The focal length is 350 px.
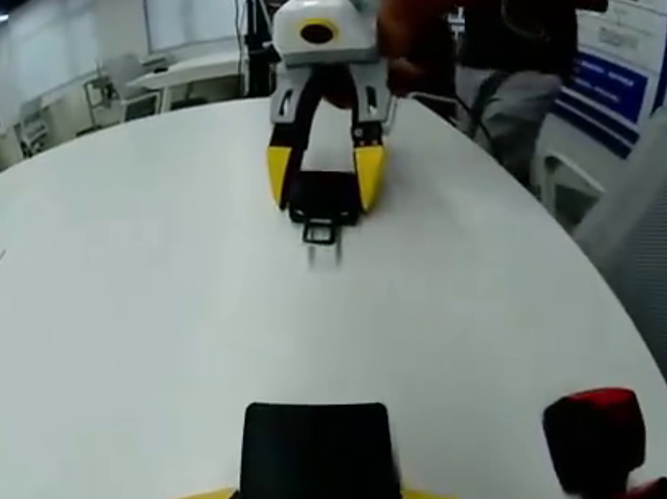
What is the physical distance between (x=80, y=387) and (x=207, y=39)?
417.8 centimetres

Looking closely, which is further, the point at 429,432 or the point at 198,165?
the point at 198,165

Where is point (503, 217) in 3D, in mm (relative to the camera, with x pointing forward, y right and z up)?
(280, 149, 34)

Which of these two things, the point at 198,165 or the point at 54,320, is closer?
the point at 54,320

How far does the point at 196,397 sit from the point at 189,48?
13.974ft

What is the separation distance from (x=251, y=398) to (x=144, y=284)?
0.112 meters

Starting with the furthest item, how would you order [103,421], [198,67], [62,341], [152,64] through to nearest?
[152,64], [198,67], [62,341], [103,421]

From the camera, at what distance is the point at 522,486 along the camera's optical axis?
10.6cm

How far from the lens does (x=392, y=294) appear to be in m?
0.195

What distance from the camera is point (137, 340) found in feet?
0.526

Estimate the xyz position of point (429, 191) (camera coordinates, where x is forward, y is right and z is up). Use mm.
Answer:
(303, 87, 55)

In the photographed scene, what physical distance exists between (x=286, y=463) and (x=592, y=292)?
0.830ft

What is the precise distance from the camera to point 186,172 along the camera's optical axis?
331 mm

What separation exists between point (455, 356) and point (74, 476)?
19.8 centimetres

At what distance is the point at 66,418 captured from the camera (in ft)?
0.386

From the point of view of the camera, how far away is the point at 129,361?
149mm

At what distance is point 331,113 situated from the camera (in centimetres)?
49.8

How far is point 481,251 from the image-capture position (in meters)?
0.235

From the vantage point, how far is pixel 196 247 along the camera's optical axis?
8.90 inches

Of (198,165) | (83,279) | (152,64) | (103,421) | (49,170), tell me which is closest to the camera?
(103,421)

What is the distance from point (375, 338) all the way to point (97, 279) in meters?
0.191

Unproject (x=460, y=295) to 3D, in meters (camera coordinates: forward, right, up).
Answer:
(0.197, 0.077, -0.025)

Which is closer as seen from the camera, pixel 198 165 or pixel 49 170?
pixel 198 165
